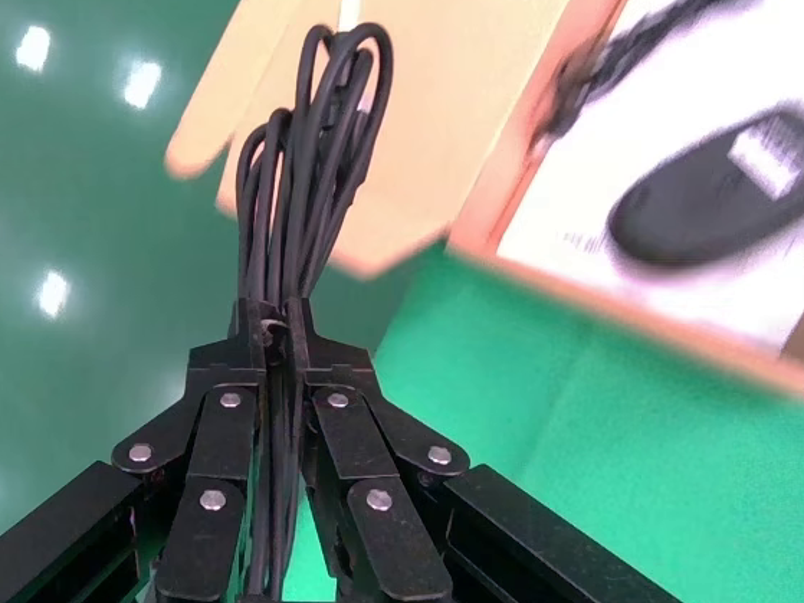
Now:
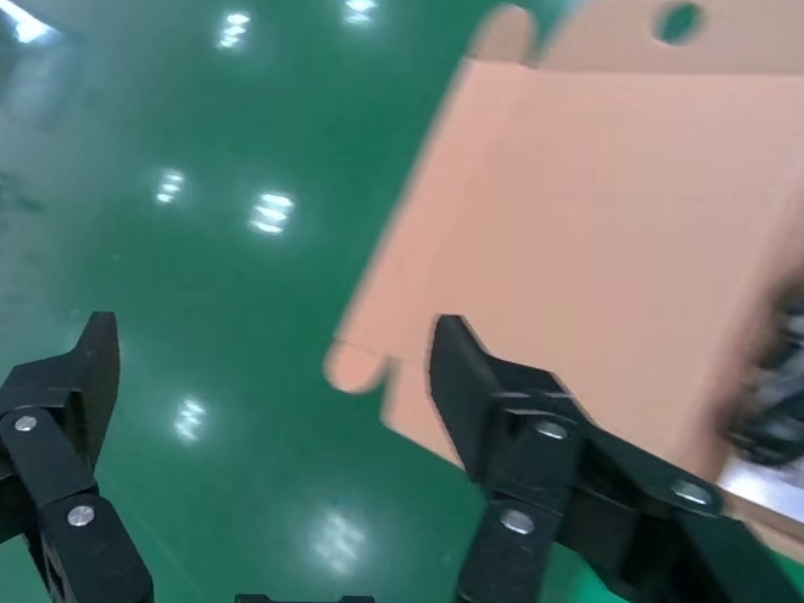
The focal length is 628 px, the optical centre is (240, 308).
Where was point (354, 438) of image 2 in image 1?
[196, 247]
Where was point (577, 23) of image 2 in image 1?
out of view
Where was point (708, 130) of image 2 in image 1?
out of view
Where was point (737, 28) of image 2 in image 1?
out of view
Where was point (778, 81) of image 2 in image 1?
out of view
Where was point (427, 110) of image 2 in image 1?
out of view
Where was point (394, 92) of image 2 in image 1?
out of view
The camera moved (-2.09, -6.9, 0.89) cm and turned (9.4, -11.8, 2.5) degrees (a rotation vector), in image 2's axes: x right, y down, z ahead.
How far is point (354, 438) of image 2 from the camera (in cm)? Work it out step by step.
Match in image 1: (196, 247)
Lens distortion: small
With the camera's turn undone = (196, 247) rotated by (-9.4, 11.8, -2.5) degrees = (326, 350)
Disparity in y = 350 − 438 = -88 px
Pixels from centre = 350 − 308 = 42 px
Depth = (focal length × move down − pixels from centre × move ahead) ÷ disparity = (628 × (-6.9) − 42 × 0.89) ÷ (-88) = (-4333.2 − 37.38) ÷ (-88) = -4370.58 ÷ (-88) = 49.7 cm
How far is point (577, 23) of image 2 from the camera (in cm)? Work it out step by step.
Match in image 1: out of view, so can't triangulate
Depth ≈ 44.1 cm
